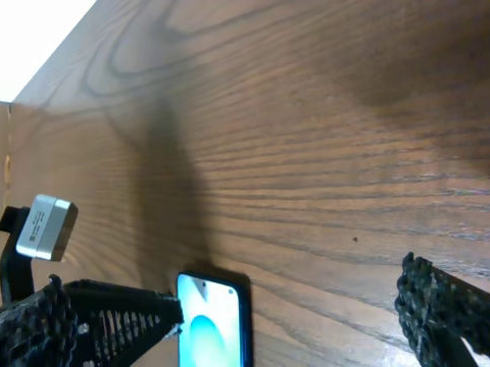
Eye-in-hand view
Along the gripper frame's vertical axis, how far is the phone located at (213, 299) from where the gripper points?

0.101 m down

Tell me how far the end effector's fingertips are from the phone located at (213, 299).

0.147 m

